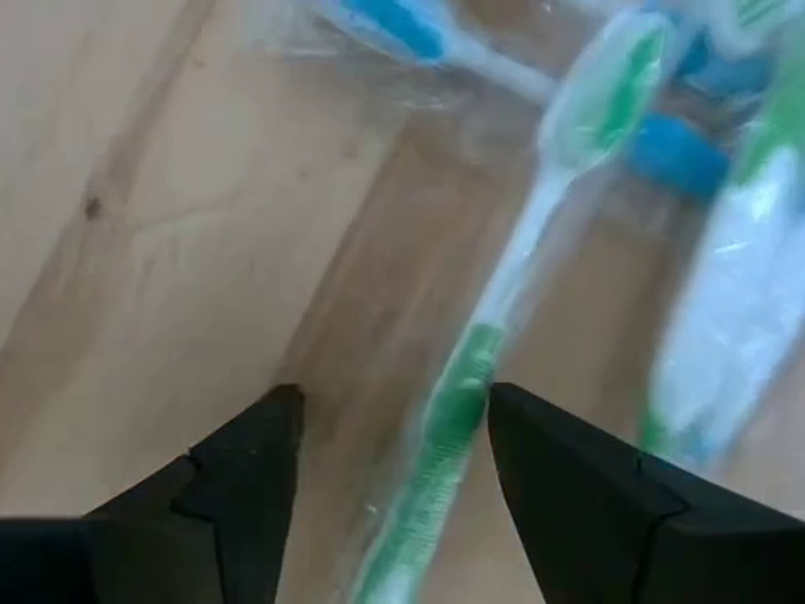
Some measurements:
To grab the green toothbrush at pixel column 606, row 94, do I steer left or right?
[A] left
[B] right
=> B
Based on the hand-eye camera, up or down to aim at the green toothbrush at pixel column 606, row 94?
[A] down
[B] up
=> B
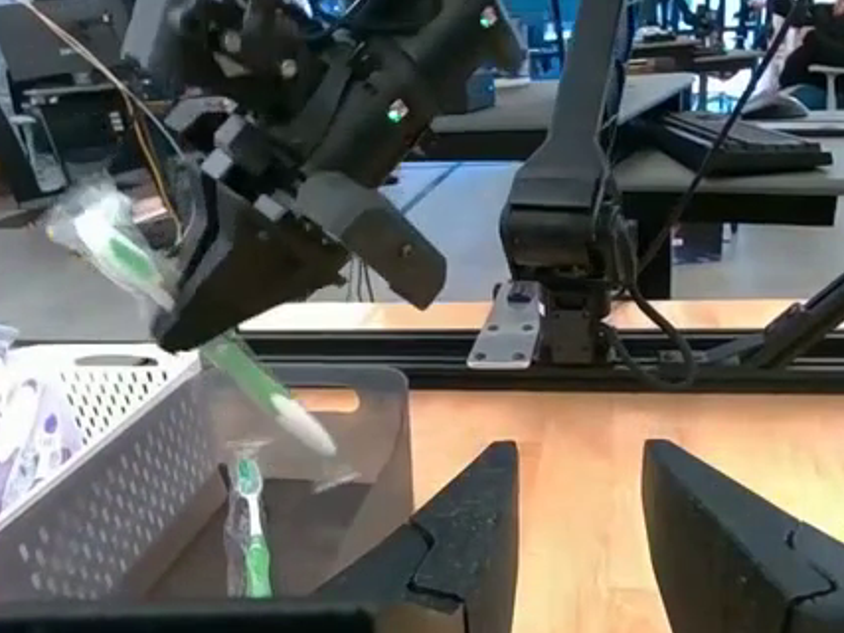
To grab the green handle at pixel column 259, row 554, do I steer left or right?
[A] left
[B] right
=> A
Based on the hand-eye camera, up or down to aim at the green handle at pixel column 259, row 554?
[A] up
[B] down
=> B
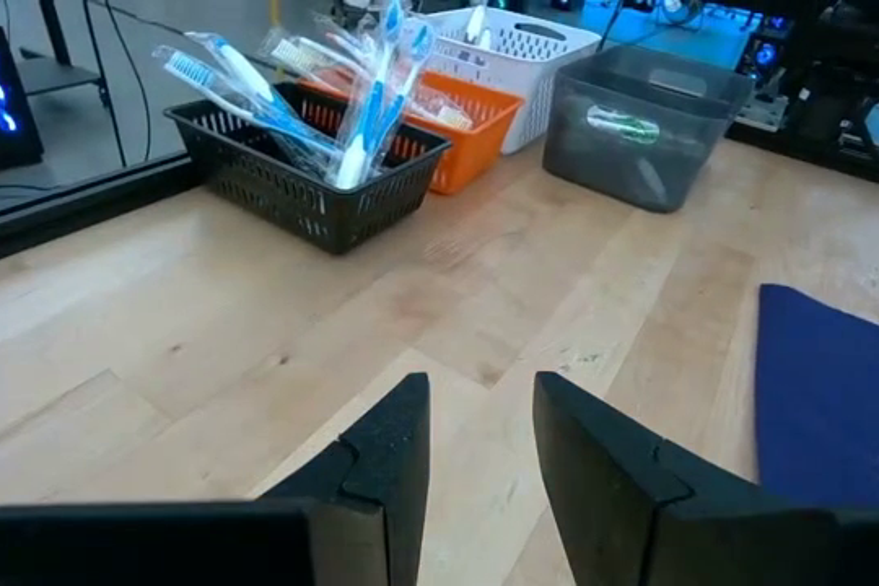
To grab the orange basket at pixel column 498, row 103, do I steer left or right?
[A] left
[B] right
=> B
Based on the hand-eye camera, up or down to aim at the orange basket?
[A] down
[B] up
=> B
